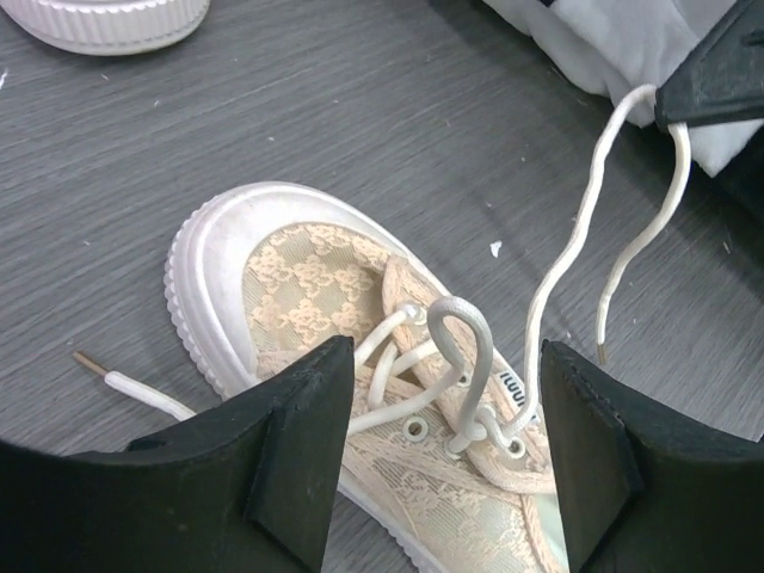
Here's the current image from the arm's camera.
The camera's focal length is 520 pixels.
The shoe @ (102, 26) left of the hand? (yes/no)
Yes.

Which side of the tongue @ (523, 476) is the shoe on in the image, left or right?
Left.

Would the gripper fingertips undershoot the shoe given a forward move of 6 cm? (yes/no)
Yes.

